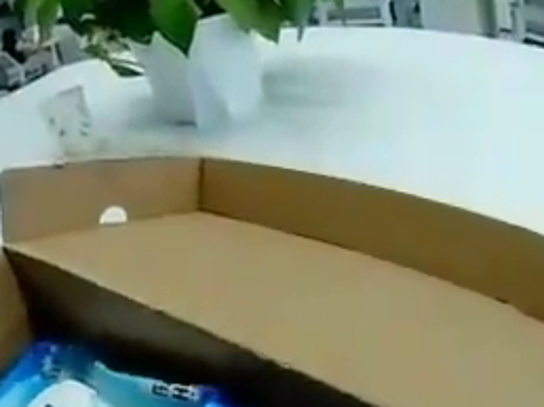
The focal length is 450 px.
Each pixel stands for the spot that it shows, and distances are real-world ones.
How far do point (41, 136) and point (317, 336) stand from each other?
2.421 ft

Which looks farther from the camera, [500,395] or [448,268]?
[448,268]

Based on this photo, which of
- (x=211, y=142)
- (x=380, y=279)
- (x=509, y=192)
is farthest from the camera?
(x=211, y=142)

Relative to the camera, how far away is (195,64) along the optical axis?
1.606 ft

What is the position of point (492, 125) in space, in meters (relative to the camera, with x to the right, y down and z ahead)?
(0.237, -0.095, 0.433)

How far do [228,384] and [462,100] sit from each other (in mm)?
483

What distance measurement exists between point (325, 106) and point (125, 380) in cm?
43.7

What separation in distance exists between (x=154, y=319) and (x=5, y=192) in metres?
0.120

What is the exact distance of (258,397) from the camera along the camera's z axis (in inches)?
4.66

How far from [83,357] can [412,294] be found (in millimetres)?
152

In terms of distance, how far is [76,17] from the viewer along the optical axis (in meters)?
0.436

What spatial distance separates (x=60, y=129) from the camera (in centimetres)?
54.5

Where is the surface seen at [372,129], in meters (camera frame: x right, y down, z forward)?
(0.104, -0.078, 0.450)

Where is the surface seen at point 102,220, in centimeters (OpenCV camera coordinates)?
(-9.8, 0.8, 24.7)

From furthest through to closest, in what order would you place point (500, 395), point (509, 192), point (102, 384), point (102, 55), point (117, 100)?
point (117, 100)
point (102, 55)
point (509, 192)
point (102, 384)
point (500, 395)

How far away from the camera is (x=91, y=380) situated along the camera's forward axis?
0.529ft

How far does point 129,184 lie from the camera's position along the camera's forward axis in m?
0.263

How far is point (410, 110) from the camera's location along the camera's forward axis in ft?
1.585

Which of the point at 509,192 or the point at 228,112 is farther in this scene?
the point at 228,112

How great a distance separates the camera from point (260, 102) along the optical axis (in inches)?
22.77

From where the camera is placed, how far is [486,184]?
1.110ft

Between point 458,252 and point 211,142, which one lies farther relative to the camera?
point 211,142
